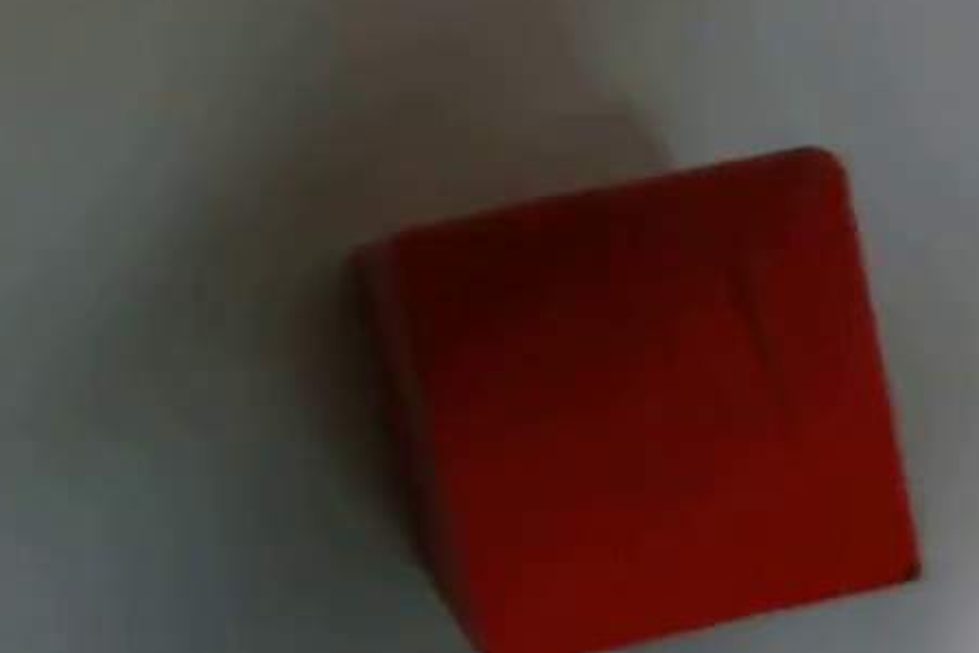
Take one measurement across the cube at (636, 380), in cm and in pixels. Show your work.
Physical span: about 4.8 cm
Endpoints: (593, 191), (693, 630)
Span in the image = sqrt((693 - 593)^2 + (630 - 191)^2) = 450 px
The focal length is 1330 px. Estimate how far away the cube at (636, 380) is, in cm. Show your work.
Depth = focal length * physical span / span in the image = 1330 * 4.8 / 450 = 14.2 cm
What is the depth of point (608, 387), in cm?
14.1
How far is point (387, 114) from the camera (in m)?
0.186
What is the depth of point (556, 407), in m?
0.140
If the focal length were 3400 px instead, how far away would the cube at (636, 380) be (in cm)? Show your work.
Depth = focal length * physical span / span in the image = 3400 * 4.8 / 450 = 36.3 cm
